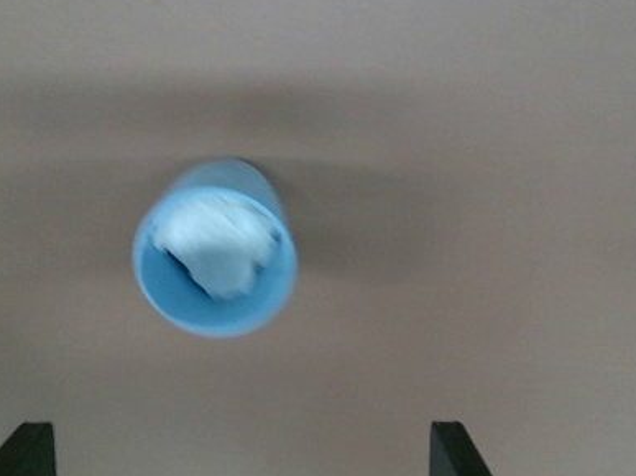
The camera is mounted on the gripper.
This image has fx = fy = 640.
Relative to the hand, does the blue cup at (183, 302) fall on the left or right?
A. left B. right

A

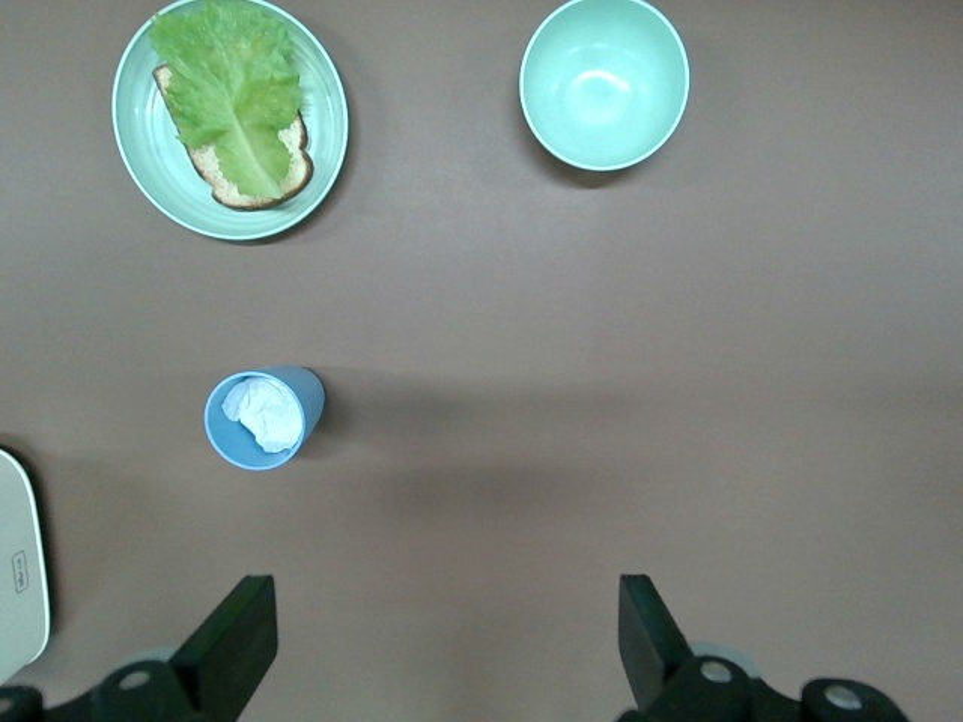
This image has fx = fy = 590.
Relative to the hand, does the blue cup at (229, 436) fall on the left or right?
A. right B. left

B

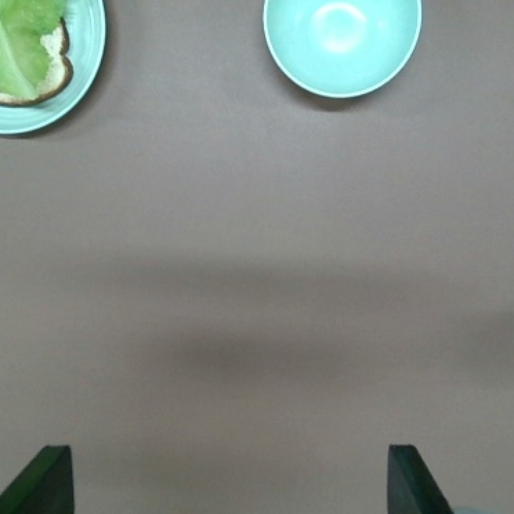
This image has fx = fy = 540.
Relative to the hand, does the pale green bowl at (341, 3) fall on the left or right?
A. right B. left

A

